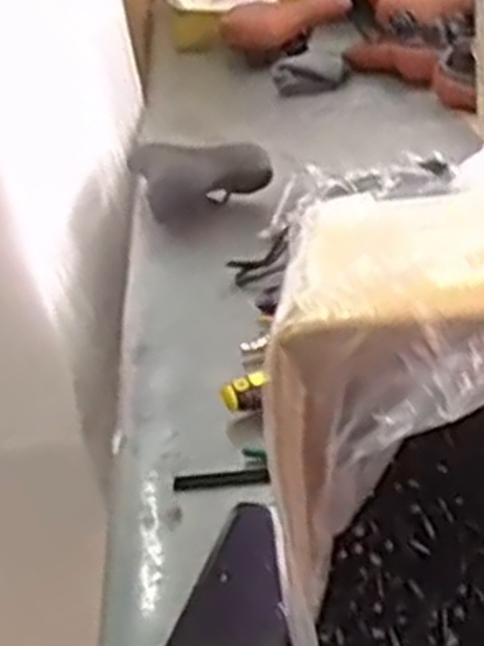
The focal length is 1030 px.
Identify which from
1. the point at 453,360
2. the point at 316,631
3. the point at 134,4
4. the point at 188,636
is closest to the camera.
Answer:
the point at 453,360

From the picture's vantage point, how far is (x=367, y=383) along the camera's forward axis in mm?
481

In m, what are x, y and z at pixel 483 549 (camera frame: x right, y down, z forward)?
(0.137, 0.127, 0.592)

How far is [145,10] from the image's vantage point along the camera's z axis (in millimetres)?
2729

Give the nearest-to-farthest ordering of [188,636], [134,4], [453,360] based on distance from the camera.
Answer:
[453,360]
[188,636]
[134,4]

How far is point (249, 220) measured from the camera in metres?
1.374

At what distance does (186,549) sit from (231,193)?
0.654 metres

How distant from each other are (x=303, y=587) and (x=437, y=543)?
0.083 metres

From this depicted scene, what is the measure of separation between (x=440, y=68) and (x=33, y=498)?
932 mm

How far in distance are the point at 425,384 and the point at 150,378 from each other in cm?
58.1

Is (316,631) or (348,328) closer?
(348,328)

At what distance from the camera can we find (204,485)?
83.4 cm

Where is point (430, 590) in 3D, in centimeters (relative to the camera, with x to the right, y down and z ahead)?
(10.6, 14.9, 58.8)

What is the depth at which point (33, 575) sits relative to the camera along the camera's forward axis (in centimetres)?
133.2

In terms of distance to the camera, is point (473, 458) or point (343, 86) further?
point (343, 86)

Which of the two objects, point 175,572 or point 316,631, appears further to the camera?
point 175,572

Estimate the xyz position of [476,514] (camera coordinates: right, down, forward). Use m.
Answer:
(0.136, 0.110, 0.604)

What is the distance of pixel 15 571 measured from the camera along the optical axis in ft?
4.333

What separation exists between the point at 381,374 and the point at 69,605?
38.65 inches

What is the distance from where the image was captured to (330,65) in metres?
1.887

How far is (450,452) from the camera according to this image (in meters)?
0.630

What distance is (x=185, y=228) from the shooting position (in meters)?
1.348

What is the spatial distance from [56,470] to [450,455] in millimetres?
735
